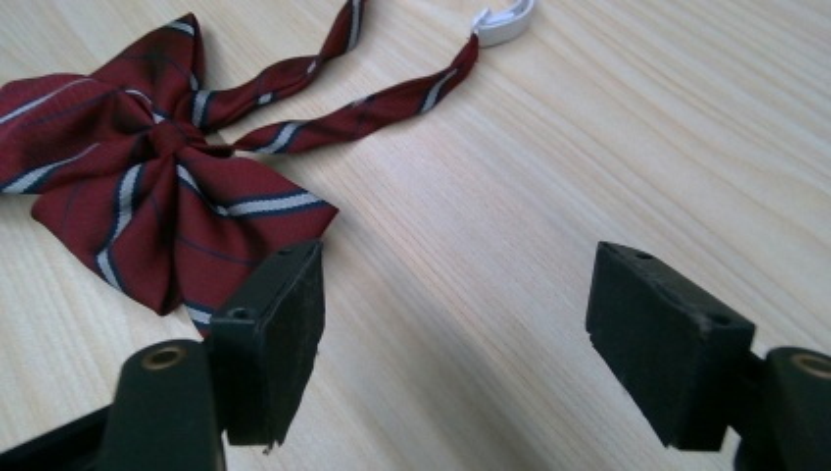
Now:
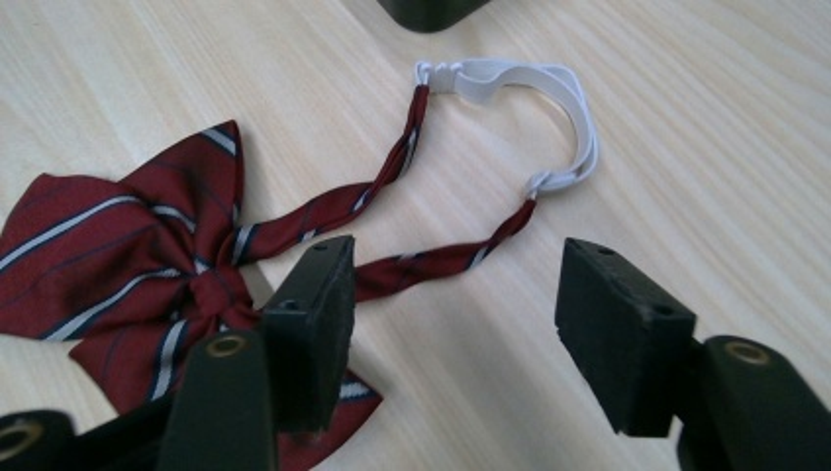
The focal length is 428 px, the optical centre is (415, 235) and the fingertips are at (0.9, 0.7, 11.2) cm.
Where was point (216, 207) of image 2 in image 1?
[174, 70]
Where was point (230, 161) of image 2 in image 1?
[188, 42]
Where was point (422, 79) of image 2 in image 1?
out of view
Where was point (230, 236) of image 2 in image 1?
[188, 95]
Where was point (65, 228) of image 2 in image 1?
[28, 107]
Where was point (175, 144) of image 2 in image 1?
[137, 38]
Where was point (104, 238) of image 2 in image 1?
[65, 107]
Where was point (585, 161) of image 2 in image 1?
[523, 8]
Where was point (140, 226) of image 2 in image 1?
[101, 93]
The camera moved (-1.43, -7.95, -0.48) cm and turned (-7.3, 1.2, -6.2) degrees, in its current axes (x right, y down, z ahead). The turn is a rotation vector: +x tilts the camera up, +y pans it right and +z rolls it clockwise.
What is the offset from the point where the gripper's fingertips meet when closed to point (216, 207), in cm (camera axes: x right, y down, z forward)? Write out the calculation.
In image 1: (174, 70)
Lens distortion: small
Corrected for the turn = (174, 70) rotated by (7.3, -1.2, 6.2) degrees = (170, -27)
Shift in y = -27 - 207 = -234 px
Pixels from centre = -27 - 235 = -262 px
Depth = (focal length * move down - pixels from centre * move ahead) / shift = (428 * (-7.95) - (-262) * (-0.48)) / (-234) = (-3402.6 - 125.76) / (-234) = -3528.36 / (-234) = 15.1 cm
Right of the camera = (x - centre x) * depth / focal length = (216 - 415) * 15.1 / 428 = -7.0 cm
Down from the camera = (y - centre y) * depth / focal length = (207 - 235) * 15.1 / 428 = -1.0 cm
Offset = (right, down, depth) - fingertips = (-7.0, -1.0, 15.1) - (0.9, 0.7, 11.2) = (-7.9, -1.7, 3.9) cm
Between the fingers? no
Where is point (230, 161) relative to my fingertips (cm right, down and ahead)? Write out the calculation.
In image 1: (188, 42)
Lens distortion: small
Corrected for the turn = (188, 42) rotated by (7.3, -1.2, 6.2) degrees = (186, -58)
Shift in y = -58 - 161 = -219 px
Pixels from centre = -58 - 235 = -293 px
Depth = (focal length * move down - pixels from centre * move ahead) / shift = (428 * (-7.95) - (-293) * (-0.48)) / (-219) = (-3402.6 - 140.64) / (-219) = -3543.24 / (-219) = 16.2 cm
Right of the camera = (x - centre x) * depth / focal length = (230 - 415) * 16.2 / 428 = -7.0 cm
Down from the camera = (y - centre y) * depth / focal length = (161 - 235) * 16.2 / 428 = -2.8 cm
Offset = (right, down, depth) - fingertips = (-7.0, -2.8, 16.2) - (0.9, 0.7, 11.2) = (-7.9, -3.5, 5.0) cm
Between the fingers? no
